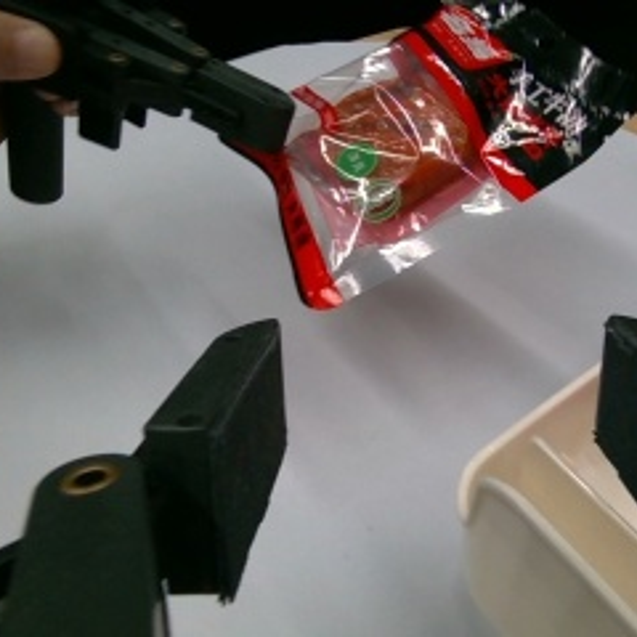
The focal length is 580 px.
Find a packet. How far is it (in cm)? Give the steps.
Pixel: (444, 126)
Endpoints: (282, 217), (582, 46)
Apparent size = √((582 − 282)² + (217 − 46)²) = 345 px
Actual size ≈ 14.5 cm
Distance from the camera = focal length × actual size ÷ apparent size = 580 × 14.5 ÷ 345 = 24.4 cm
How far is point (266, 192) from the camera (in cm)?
39.3
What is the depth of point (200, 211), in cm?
37.7
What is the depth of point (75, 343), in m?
0.29
